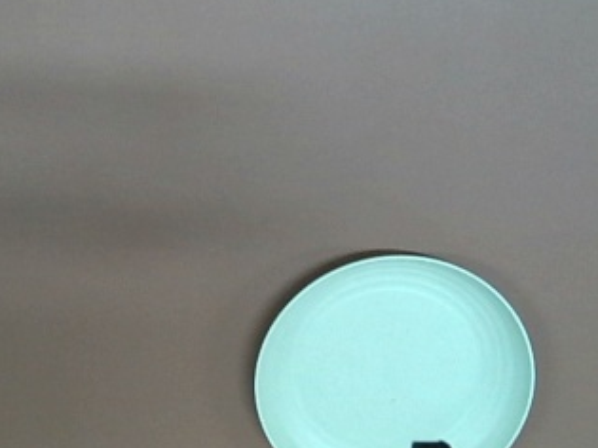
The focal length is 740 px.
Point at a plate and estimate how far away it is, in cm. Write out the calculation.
Pixel: (397, 352)
Edges: (263, 423), (524, 331)
Size in the image = sqrt((524 - 263)**2 + (423 - 331)**2) = 277 px
Real size ~ 22.5 cm
Depth = focal length * real size / size in the image = 740 * 22.5 / 277 = 60.1 cm
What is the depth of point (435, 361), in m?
0.61
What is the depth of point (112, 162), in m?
0.58
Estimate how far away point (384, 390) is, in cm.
61.4
